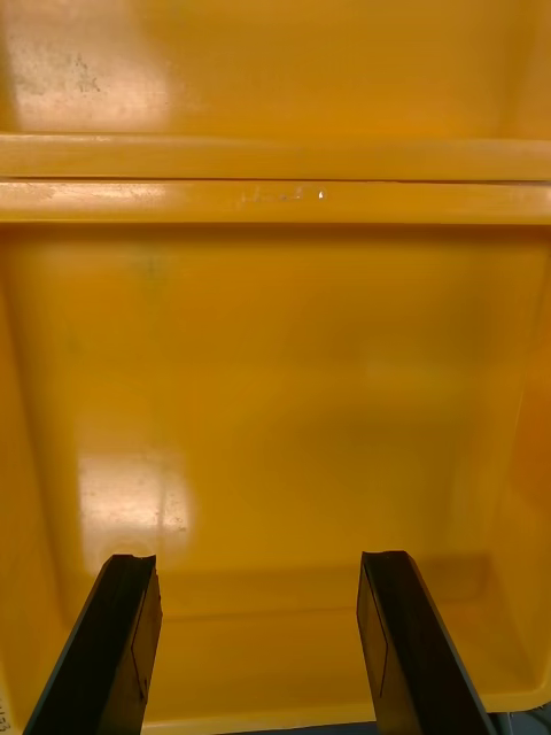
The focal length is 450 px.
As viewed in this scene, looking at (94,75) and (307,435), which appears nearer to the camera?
(94,75)

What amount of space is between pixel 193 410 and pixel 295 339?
7.3 cm

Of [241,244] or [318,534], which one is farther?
[318,534]

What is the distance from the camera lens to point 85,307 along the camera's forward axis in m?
0.24

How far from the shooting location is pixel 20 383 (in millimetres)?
251

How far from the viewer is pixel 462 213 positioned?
17.8 cm

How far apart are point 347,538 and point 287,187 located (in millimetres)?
234

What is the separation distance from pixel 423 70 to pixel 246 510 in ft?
0.87

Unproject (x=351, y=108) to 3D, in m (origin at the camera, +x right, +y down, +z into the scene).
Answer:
(0.043, -0.123, 0.222)

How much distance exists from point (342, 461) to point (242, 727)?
0.17m

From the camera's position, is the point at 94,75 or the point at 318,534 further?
the point at 318,534

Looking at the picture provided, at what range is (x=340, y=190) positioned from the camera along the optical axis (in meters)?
0.17

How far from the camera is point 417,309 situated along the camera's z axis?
10.06 inches

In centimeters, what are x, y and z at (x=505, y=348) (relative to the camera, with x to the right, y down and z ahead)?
(14.4, -0.5, 26.8)

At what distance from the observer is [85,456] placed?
270 mm

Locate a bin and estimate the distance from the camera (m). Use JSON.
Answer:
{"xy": [276, 345], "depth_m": 0.256}

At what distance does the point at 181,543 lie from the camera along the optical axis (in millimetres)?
295

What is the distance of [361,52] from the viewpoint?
214 millimetres
